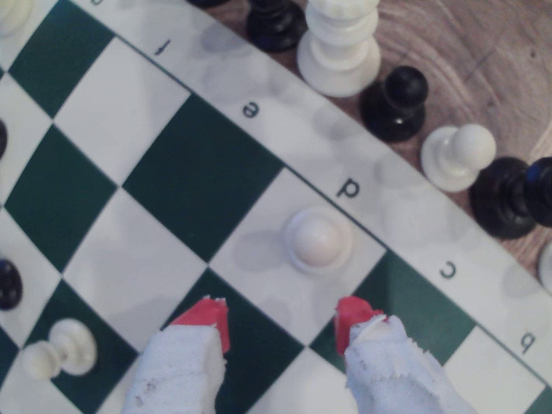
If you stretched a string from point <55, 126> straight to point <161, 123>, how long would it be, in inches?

1.7 inches

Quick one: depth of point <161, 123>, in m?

0.146 meters

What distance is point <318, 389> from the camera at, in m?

0.136 meters

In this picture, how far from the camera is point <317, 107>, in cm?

14.1 centimeters

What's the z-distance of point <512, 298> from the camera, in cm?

13.1 centimeters

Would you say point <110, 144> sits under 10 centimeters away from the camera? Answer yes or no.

No

